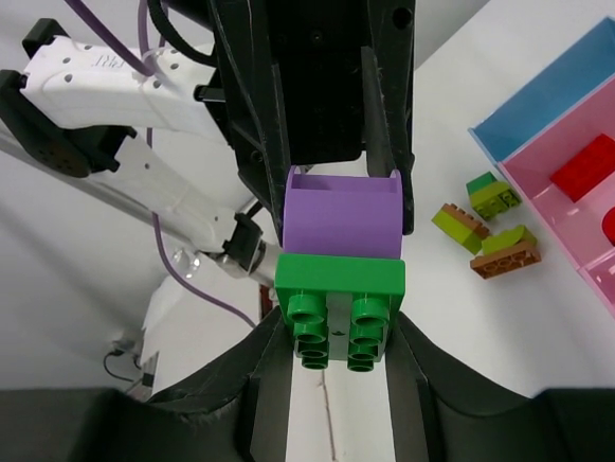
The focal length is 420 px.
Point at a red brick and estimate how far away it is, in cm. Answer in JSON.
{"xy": [591, 165], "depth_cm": 40.5}
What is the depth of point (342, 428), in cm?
50.7
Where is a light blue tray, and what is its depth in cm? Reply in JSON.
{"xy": [572, 90], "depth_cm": 45.7}
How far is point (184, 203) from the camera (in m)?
0.54
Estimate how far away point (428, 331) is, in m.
0.48
